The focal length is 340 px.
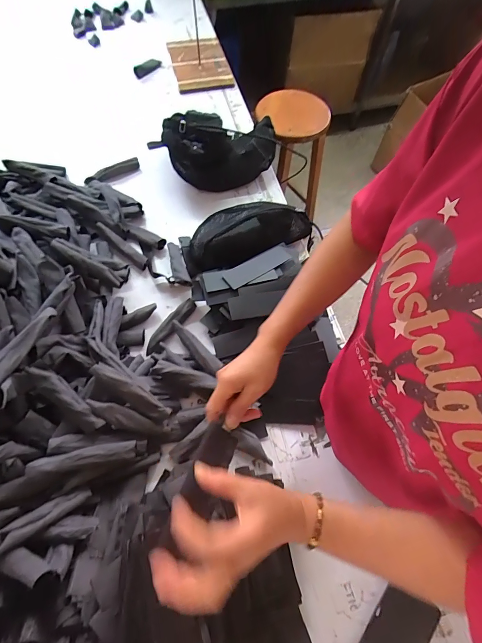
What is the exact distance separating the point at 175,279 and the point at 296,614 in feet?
2.004

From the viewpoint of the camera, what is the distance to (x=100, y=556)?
486mm

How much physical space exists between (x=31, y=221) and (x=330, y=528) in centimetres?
76.2

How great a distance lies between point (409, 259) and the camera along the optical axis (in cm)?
30.2

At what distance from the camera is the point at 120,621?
1.418 feet

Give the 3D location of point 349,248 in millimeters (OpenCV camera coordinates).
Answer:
(150, -101, 466)

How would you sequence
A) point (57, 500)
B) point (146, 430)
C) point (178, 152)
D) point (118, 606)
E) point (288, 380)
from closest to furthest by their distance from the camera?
point (118, 606)
point (57, 500)
point (146, 430)
point (288, 380)
point (178, 152)

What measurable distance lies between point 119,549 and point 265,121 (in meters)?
0.962

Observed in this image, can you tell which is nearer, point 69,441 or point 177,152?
point 69,441

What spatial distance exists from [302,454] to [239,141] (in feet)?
2.559

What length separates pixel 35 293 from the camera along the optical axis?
2.028 feet

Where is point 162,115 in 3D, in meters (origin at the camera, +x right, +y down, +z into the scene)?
(-0.345, -0.904, 1.481)

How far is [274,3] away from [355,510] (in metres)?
1.745

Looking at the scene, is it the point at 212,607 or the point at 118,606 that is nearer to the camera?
the point at 212,607

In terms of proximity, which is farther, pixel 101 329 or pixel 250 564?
pixel 101 329

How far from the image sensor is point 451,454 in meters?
0.261

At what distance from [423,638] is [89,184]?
121.2 centimetres

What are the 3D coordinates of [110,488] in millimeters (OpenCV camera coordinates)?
(-215, 274, 557)

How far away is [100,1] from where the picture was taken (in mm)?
1258

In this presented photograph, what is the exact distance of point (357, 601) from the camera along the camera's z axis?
0.526m

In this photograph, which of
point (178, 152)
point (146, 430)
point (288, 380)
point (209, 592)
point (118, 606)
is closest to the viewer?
point (209, 592)

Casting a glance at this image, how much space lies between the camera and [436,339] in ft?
0.877

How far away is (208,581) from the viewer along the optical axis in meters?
0.291
